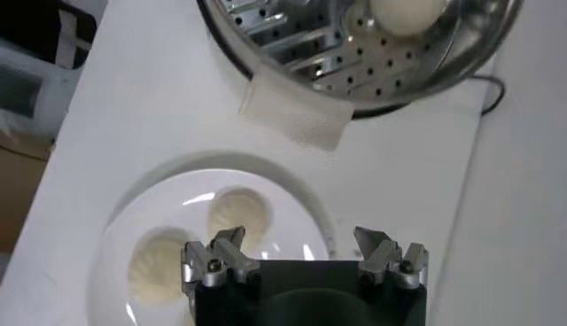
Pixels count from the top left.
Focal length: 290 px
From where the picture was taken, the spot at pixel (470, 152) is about 486 millimeters away.
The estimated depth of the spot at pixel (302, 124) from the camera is 239 millimeters.
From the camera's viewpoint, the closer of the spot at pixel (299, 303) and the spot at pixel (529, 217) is the spot at pixel (299, 303).
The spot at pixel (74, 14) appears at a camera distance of 810 millimeters.
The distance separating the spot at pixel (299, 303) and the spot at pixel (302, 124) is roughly 145 millimeters.
